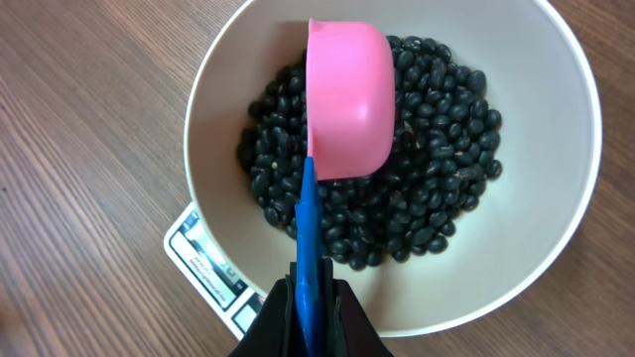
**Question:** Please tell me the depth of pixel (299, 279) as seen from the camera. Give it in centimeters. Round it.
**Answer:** 8 centimeters

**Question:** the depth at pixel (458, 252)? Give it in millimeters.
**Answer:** 163 millimeters

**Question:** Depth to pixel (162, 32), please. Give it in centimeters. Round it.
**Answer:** 28 centimeters

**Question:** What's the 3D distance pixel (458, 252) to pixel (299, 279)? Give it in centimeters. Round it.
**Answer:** 11 centimeters

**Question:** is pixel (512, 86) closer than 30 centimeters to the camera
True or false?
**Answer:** true

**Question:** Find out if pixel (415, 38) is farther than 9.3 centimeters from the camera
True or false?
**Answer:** true

